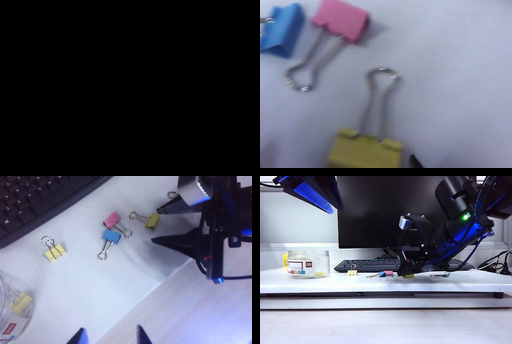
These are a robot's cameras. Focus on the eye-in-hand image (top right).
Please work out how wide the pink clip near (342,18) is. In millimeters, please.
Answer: 17 mm
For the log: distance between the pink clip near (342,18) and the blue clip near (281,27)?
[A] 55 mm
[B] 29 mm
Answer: B
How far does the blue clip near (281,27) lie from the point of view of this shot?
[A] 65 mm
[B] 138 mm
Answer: B
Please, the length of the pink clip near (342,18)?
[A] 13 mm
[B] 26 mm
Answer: B
